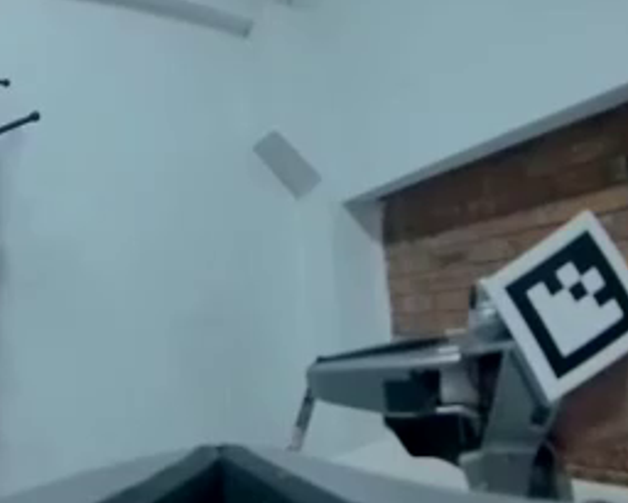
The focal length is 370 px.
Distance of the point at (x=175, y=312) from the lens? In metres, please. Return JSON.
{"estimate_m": 0.921}

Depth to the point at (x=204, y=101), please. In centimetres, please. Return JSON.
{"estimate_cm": 110.4}

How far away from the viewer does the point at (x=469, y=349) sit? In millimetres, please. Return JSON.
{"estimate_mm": 188}

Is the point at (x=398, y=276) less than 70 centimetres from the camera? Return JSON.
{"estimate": false}

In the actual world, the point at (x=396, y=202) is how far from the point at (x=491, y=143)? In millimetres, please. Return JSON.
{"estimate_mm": 397}

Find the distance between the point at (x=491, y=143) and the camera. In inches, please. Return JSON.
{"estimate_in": 32.8}

